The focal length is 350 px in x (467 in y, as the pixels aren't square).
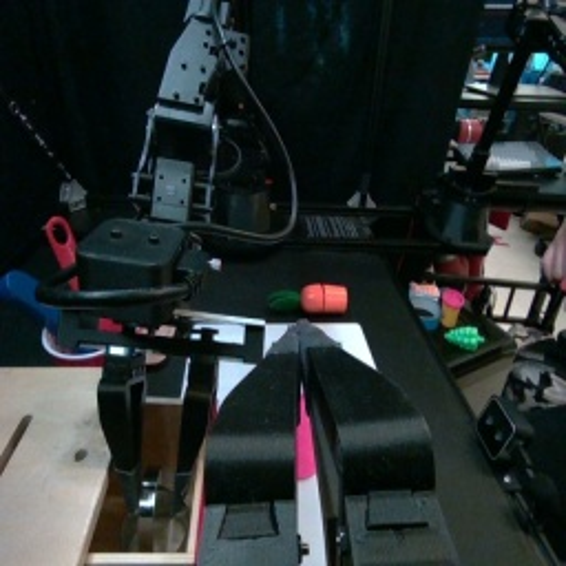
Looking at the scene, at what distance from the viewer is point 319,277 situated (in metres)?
0.58

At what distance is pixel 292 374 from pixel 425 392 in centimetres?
36.3

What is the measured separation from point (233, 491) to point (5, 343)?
19.80 inches

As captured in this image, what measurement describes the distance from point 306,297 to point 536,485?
0.30 meters

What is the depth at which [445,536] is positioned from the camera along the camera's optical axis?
0.215 ft

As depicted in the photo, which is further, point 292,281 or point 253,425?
point 292,281

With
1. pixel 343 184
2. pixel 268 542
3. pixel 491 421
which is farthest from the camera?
pixel 343 184

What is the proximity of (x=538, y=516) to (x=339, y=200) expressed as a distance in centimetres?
53.5

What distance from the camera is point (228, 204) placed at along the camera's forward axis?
56.9 centimetres

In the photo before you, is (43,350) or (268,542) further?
(43,350)

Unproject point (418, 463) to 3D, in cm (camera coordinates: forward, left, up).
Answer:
(7.0, -2.7, -2.7)

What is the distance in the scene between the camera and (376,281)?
22.95 inches

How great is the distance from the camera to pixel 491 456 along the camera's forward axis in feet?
1.12

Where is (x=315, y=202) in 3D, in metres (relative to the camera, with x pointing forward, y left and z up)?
(0.739, -0.064, 0.137)

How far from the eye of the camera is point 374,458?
0.07 metres

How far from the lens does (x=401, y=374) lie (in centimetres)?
43.3

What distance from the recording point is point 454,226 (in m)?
0.61

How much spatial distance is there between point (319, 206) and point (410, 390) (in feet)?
1.29

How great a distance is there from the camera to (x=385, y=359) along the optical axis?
1.477 feet

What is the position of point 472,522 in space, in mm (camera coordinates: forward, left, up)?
(307, -168, -158)

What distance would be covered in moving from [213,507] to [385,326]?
0.46m

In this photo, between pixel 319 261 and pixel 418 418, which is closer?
pixel 418 418

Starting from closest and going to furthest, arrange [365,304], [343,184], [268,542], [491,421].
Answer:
[268,542], [491,421], [365,304], [343,184]
